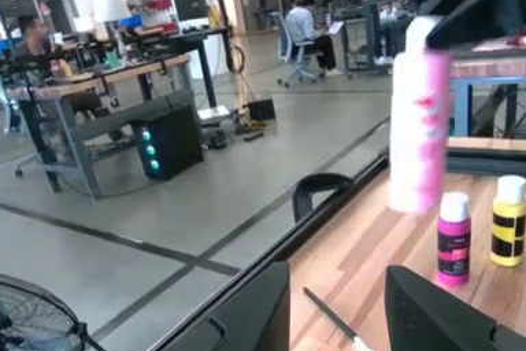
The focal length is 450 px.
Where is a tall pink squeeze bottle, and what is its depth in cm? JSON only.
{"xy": [422, 66], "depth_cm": 35.9}
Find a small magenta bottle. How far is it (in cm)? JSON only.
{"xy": [455, 224], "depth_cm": 44.8}
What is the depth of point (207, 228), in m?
2.66
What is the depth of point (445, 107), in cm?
37.1
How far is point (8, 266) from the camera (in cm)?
253.3
